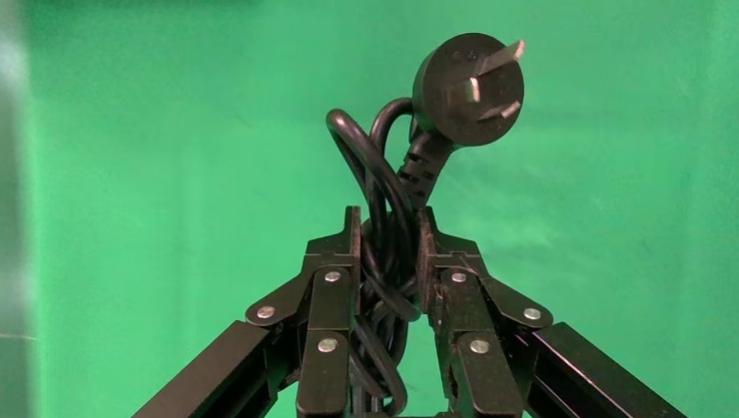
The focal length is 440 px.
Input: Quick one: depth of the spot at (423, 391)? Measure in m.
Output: About 0.312 m.
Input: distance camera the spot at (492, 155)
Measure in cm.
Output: About 28.4 cm.
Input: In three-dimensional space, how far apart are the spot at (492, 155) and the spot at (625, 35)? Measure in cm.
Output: About 10.4 cm.
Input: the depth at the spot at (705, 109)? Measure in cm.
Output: About 26.2 cm.
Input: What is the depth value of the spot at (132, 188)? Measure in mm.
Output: About 335 mm.
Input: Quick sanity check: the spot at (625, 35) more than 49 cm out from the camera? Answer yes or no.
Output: No.
